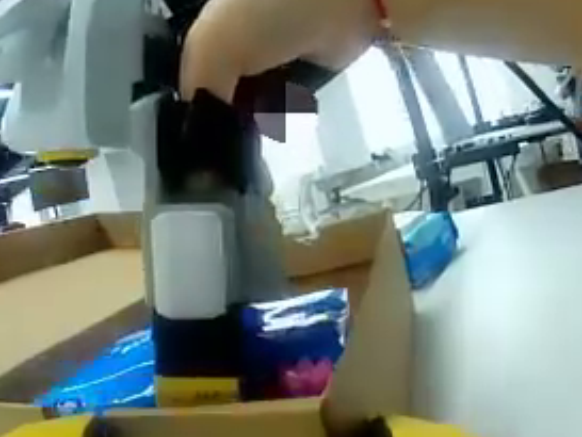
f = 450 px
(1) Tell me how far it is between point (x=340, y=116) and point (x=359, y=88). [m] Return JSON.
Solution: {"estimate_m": 0.378}
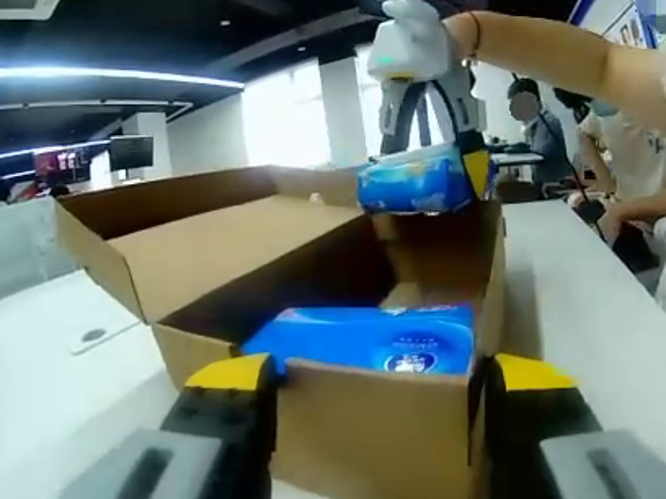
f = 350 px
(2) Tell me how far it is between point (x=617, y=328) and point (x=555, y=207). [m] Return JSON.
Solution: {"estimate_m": 0.467}
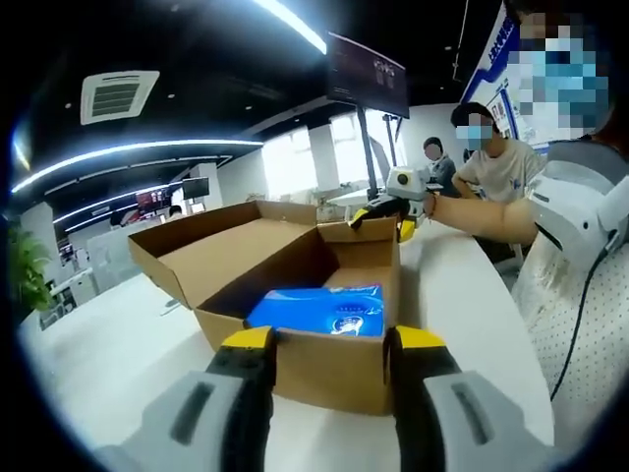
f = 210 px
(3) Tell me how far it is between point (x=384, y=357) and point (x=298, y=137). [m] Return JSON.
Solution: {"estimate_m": 5.363}
